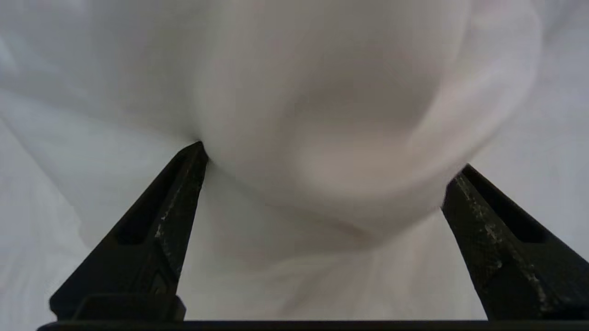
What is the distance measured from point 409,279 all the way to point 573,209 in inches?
3.61

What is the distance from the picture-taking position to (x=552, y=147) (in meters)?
0.165

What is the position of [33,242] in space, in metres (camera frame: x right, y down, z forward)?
(-0.305, 0.089, 0.345)

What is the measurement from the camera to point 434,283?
16.8cm

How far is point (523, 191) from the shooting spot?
0.164 m

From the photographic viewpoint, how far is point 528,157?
16.7 cm

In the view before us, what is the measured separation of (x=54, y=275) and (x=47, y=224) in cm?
7.4

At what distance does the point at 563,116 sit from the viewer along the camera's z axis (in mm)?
168

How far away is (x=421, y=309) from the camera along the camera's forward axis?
167 millimetres

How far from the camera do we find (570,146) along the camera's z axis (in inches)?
6.37

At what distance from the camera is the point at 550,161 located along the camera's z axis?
163mm

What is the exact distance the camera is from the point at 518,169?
0.168 metres

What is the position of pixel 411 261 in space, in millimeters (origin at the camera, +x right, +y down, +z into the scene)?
(68, 55, 173)

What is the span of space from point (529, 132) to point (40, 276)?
0.452 metres

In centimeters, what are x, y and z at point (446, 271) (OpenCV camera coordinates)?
(8.6, 5.9, 16.7)
